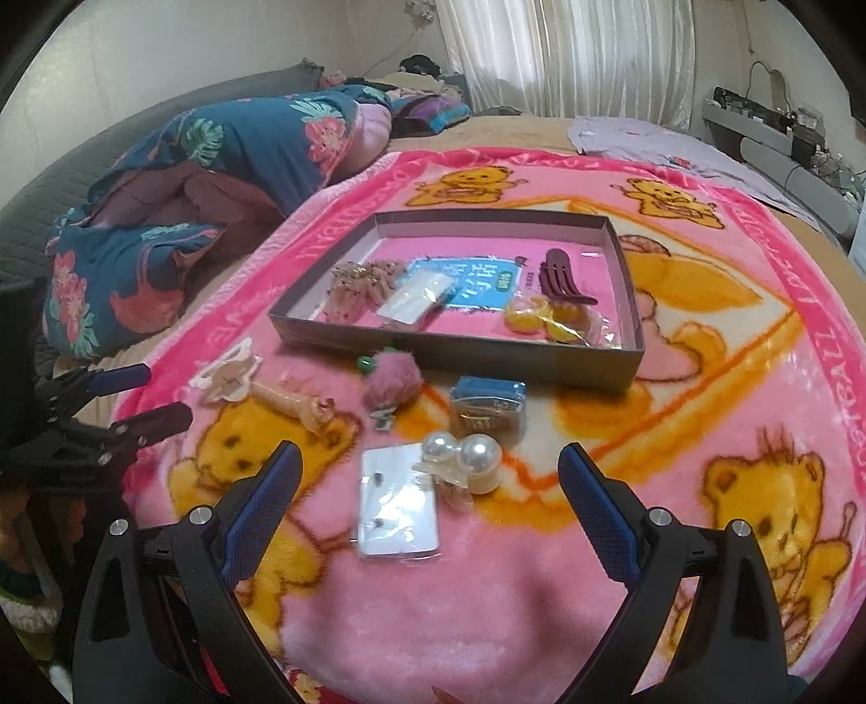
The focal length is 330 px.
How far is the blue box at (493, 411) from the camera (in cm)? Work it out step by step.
Actual size ≈ 4.4 cm
Opposite edges: (450, 407), (525, 414)
Apparent size = √((525 − 450)² + (414 − 407)²) = 75 px
Distance = focal length × actual size ÷ apparent size = 330 × 4.4 ÷ 75 = 19.4 cm
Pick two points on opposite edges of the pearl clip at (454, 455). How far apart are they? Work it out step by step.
Actual size ≈ 4.6 cm
Opposite edges: (431, 432), (492, 491)
Apparent size = √((492 − 431)² + (491 − 432)²) = 85 px
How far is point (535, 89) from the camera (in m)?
1.86
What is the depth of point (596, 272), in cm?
30.3
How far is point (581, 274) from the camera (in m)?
0.30
